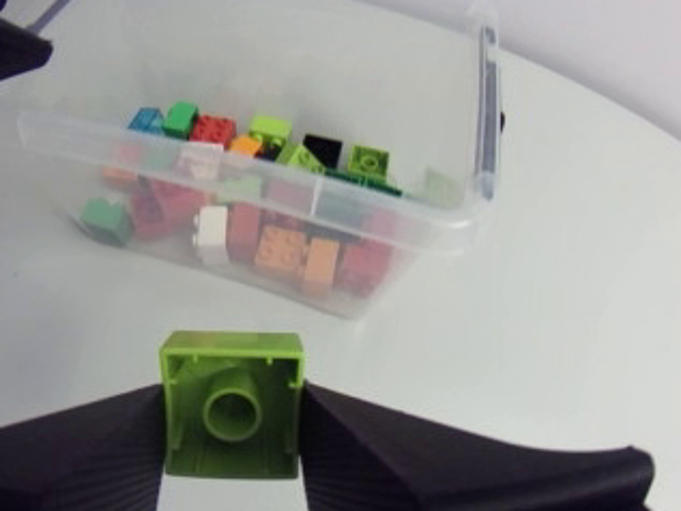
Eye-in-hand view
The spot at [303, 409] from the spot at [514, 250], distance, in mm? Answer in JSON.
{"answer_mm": 335}
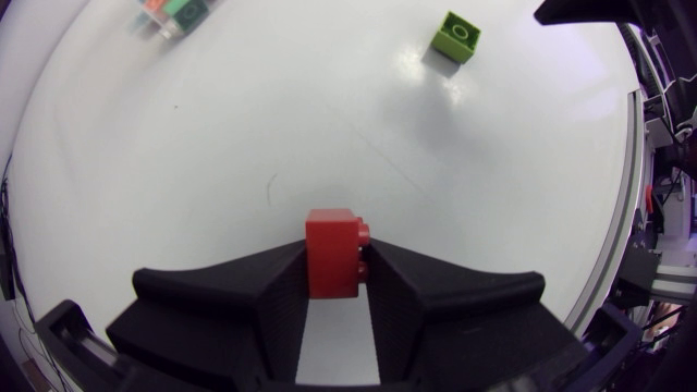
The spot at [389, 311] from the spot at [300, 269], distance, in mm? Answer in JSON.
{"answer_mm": 32}
